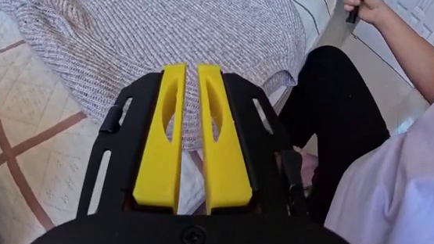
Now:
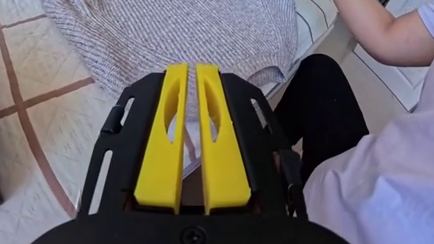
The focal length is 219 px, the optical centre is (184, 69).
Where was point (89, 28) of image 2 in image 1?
[74, 53]
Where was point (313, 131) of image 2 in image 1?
[331, 132]
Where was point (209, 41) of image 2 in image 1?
[213, 49]
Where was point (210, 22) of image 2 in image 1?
[211, 26]
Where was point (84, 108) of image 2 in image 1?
[78, 150]
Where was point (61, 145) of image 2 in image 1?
[59, 196]
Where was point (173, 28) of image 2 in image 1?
[170, 39]
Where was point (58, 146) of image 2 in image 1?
[56, 198]
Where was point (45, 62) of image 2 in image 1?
[30, 98]
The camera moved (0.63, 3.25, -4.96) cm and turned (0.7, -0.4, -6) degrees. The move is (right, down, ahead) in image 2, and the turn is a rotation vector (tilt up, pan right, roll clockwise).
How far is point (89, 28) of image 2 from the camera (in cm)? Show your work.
Match in image 1: (74, 53)
Lens distortion: too large to triangulate
Estimated depth ≈ 33.6 cm
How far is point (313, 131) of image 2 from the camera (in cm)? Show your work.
Match in image 1: (331, 132)
Lens distortion: too large to triangulate
Estimated depth ≈ 51.3 cm
